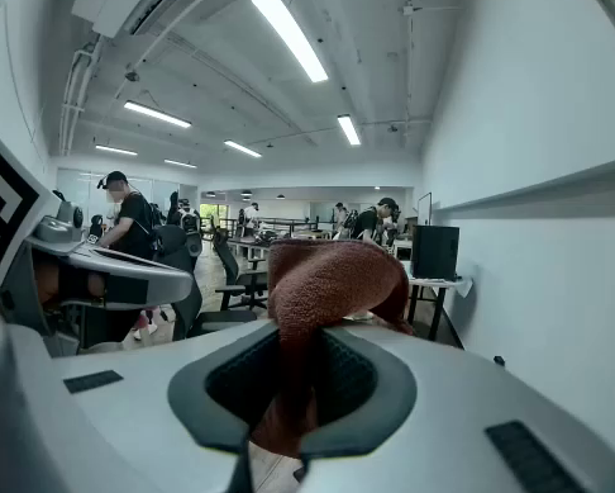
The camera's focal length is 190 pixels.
Q: Quick one: point x=276, y=259 or point x=218, y=300, which is farther out from the camera?
A: Point x=218, y=300
Q: Out of the cloth at pixel x=323, y=281 and point x=416, y=108, which one is the farther away?
A: Point x=416, y=108
Q: Between point x=360, y=249 and point x=428, y=145, which is further from where the shot was taken?
A: Point x=428, y=145
